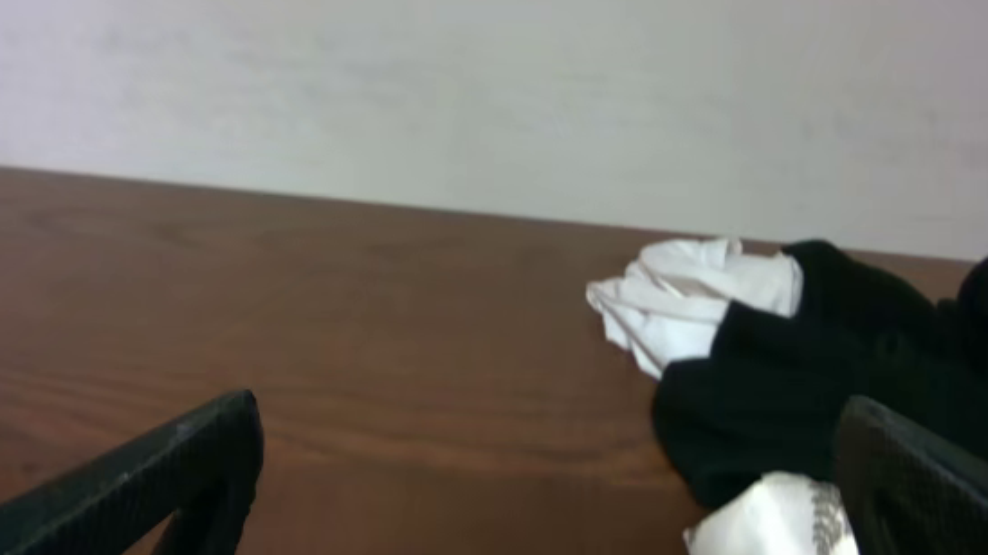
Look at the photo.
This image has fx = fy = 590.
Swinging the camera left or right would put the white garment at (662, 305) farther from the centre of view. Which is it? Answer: Left
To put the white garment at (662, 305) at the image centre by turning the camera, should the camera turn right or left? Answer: Right
